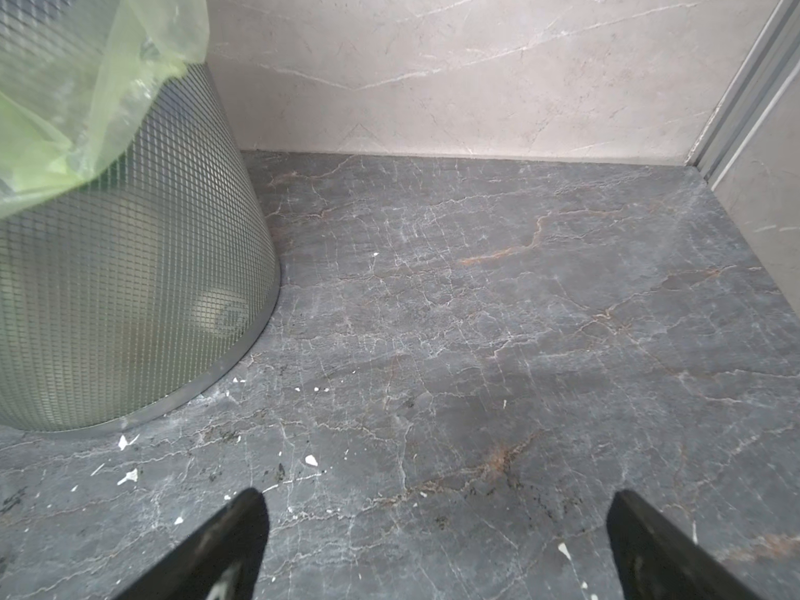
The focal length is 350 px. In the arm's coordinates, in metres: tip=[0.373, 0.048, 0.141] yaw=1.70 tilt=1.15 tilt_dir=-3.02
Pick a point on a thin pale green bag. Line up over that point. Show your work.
Thin pale green bag: pixel (71, 60)
Where the gripper would land: (431, 558)
Error right in the image ~ -0.122 m
Error up in the image ~ 0.113 m
Image right, in the arm's axes = (cos(yaw), sin(yaw)) = (cos(1.70), sin(1.70)) = (-0.129, 0.992)
Image up, in the arm's axes = (-sin(yaw), cos(yaw)) = (-0.992, -0.129)
Move = error right * image right + error up * image up = -0.122 * (-0.129, 0.992) + 0.113 * (-0.992, -0.129) = (-0.096, -0.136) m
Target = tip + move = (0.373, 0.048) + (-0.096, -0.136) = (0.277, -0.088) m
Length of the move = sqrt((-0.096)**2 + (-0.136)**2) = 0.166 m
Lined up already (within 0.02 m)? 0.166 >= 0.02, so no
